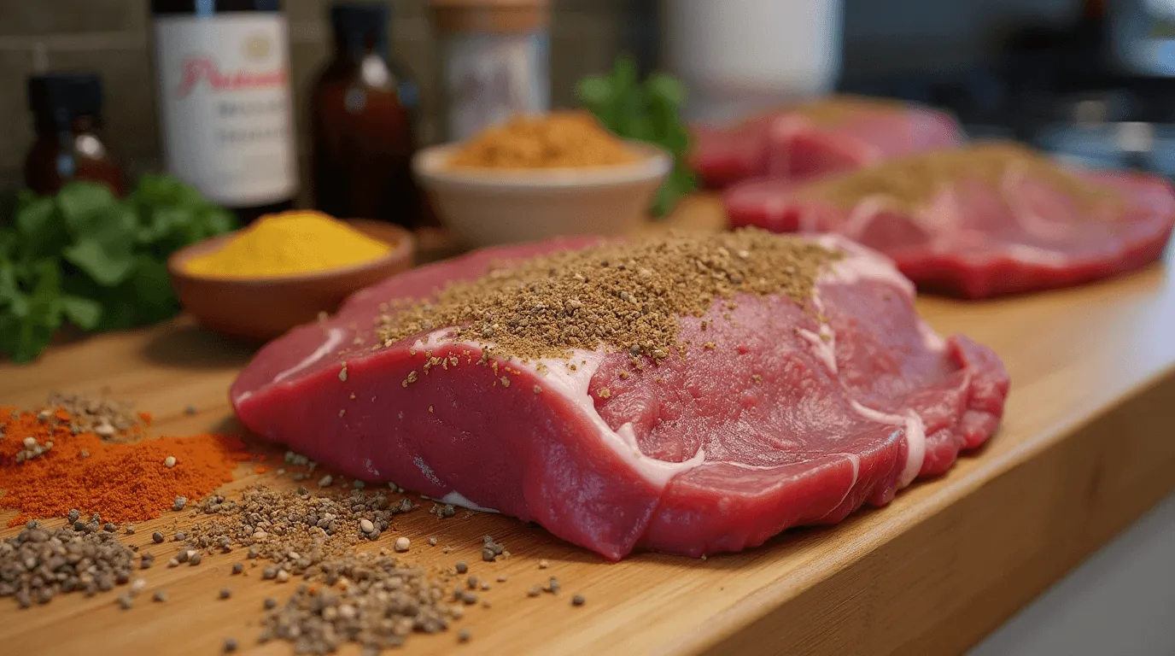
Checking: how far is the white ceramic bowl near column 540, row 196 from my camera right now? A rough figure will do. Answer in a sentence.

The image puts the white ceramic bowl near column 540, row 196 at a depth of 0.70 m.

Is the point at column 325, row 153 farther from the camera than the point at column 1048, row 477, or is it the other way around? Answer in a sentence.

Seen from the camera, of the point at column 325, row 153 and the point at column 1048, row 477 the further one is the point at column 325, row 153.

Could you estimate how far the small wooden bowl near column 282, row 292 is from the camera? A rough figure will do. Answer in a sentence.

Along the camera's viewing axis, the small wooden bowl near column 282, row 292 is 0.60 m out.

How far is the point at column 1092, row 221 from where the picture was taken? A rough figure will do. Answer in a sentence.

Seen from the camera, the point at column 1092, row 221 lies at a depth of 0.77 m.

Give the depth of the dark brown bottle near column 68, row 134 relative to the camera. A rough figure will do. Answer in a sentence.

The dark brown bottle near column 68, row 134 has a depth from the camera of 0.65 m.

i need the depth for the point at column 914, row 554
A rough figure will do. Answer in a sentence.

In camera coordinates, the point at column 914, row 554 has a depth of 0.49 m.

